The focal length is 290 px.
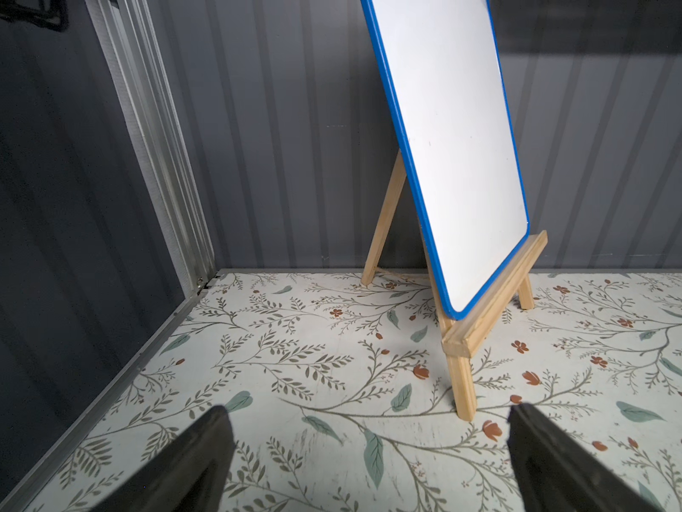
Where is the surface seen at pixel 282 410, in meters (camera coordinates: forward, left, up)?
(0.259, 0.050, -0.128)

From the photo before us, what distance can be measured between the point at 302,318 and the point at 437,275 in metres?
0.21

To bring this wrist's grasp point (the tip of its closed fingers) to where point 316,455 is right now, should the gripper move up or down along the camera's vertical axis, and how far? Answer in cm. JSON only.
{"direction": "down", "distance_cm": 9.4}

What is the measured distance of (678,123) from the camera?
0.35 meters

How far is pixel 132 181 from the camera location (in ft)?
1.31

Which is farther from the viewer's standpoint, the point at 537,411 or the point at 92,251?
the point at 92,251

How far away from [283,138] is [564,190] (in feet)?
1.41

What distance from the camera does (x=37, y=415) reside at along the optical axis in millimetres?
287

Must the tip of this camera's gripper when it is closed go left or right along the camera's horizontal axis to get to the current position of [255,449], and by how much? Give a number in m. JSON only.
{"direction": "left", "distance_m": 0.075}

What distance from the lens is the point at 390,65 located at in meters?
0.19

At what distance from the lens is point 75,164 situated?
0.34 meters

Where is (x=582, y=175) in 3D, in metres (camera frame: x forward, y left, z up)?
(0.399, -0.365, 0.114)

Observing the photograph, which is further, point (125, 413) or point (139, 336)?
point (139, 336)

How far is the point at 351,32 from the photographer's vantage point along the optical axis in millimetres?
349

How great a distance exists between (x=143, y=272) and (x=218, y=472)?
1.293 feet

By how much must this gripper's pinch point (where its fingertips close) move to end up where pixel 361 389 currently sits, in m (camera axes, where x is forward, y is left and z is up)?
(0.176, -0.011, -0.068)

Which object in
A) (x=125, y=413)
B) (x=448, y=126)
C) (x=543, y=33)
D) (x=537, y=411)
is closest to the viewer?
(x=537, y=411)

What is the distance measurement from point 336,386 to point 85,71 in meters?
0.42

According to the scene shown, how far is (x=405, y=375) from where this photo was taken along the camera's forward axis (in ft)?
0.91

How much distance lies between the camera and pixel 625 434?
0.697ft

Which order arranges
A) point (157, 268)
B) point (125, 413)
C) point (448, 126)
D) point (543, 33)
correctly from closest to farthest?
point (448, 126) < point (125, 413) < point (543, 33) < point (157, 268)

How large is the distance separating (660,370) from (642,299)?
134mm

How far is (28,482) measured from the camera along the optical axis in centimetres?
23.7

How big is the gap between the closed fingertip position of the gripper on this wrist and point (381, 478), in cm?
15.2

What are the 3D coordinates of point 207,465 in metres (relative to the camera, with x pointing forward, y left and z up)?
(0.087, 0.038, -0.057)

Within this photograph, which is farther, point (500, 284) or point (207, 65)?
point (207, 65)

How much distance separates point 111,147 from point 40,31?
0.11 m
